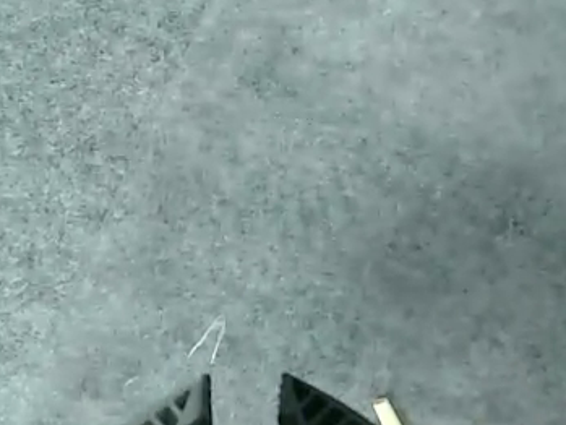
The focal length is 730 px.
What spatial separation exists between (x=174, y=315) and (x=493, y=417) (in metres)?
0.092

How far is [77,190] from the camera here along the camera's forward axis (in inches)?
7.83

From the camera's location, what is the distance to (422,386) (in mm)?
198

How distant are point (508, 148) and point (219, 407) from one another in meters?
0.105

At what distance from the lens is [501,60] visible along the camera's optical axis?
19.8 centimetres

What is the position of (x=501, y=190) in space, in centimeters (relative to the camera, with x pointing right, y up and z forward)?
(5.8, 0.6, 19.8)

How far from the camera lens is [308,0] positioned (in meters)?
0.198

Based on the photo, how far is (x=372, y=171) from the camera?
19.8 centimetres

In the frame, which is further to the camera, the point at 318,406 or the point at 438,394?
the point at 438,394

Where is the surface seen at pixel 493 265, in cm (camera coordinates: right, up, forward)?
(5.7, -1.4, 19.8)

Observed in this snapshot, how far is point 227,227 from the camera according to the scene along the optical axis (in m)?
0.198

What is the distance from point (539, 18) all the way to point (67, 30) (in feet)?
0.405

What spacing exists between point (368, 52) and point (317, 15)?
0.017m

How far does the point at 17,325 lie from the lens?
199 millimetres

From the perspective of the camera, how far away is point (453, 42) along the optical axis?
0.198m

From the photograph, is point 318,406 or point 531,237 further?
point 531,237

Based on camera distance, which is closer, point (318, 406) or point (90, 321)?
point (318, 406)

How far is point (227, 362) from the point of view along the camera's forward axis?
19.8 centimetres

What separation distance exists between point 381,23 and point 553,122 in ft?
0.171

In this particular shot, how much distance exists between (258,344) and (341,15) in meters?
0.090

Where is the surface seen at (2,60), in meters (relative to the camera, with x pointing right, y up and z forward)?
(-0.075, 0.040, 0.199)
